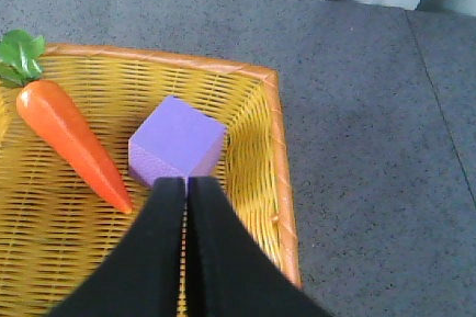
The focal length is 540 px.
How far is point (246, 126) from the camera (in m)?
0.514
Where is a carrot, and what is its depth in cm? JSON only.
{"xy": [46, 108], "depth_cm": 45.7}
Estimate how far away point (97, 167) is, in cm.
45.5
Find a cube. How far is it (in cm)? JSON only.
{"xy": [178, 142], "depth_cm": 44.7}
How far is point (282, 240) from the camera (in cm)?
40.7
